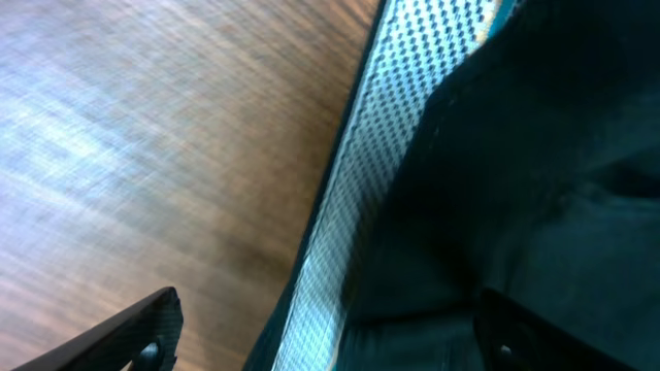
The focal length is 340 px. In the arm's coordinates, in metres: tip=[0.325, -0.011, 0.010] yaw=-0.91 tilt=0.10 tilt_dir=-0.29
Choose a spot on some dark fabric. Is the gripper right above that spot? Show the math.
Dark fabric: pixel (521, 214)
Where the gripper would land: (322, 257)
Gap right in the picture ≈ 0.070 m
Gap up in the picture ≈ 0.014 m
Picture right, in the arm's axes = (cos(yaw), sin(yaw)) = (cos(-0.91), sin(-0.91)) = (0.614, -0.790)
Picture up, in the arm's axes = (-sin(yaw), cos(yaw)) = (0.790, 0.614)
Move = gap right * picture right + gap up * picture up = 0.070 * (0.614, -0.790) + 0.014 * (0.790, 0.614) = (0.054, -0.047) m
New position = tip + move = (0.325, -0.011) + (0.054, -0.047) = (0.379, -0.058) m
Length of the move = sqrt(0.054^2 + (-0.047)^2) = 0.072 m
Lined up (within 0.02 m)? 0.072 >= 0.02, so no
